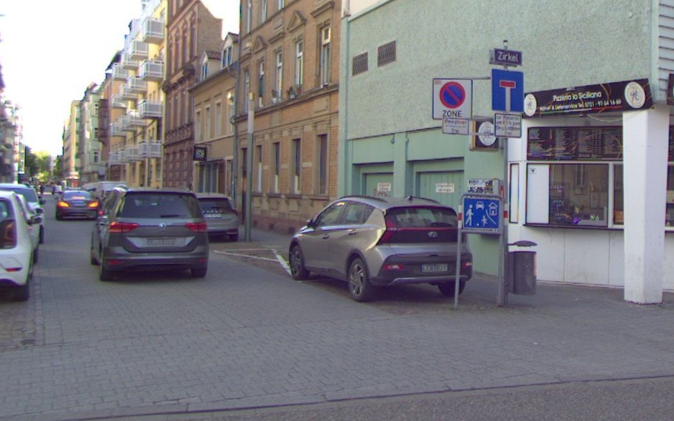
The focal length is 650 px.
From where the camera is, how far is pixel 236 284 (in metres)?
11.1

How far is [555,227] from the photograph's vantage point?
11446 mm

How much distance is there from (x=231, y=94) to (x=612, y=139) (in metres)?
22.5

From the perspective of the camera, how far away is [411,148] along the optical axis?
15.4 m

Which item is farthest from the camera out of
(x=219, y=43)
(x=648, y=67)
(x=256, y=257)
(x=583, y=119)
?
(x=219, y=43)

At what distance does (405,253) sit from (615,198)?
174 inches

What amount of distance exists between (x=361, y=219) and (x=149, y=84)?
4711cm

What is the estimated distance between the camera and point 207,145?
3503 cm

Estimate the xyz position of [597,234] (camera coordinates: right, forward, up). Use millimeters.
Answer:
(4601, 11109, -413)

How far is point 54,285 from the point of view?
10.8 metres

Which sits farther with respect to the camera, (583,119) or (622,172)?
(583,119)

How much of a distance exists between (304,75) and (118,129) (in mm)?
50249

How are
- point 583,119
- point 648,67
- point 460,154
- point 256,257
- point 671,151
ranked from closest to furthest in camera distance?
point 648,67 → point 671,151 → point 583,119 → point 460,154 → point 256,257

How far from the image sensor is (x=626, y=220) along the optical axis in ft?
31.1

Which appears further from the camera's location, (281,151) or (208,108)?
(208,108)

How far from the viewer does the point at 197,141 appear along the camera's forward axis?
37.1 meters

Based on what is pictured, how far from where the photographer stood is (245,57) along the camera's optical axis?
2862 centimetres

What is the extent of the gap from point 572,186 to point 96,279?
8594 mm

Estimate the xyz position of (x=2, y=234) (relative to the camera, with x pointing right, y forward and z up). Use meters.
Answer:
(-4.38, 9.24, -0.29)

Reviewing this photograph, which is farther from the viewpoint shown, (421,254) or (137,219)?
(137,219)

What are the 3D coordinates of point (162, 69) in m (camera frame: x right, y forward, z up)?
(-12.12, 47.27, 9.62)

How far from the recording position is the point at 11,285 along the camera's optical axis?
9.23m

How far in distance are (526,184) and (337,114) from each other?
8.35 meters
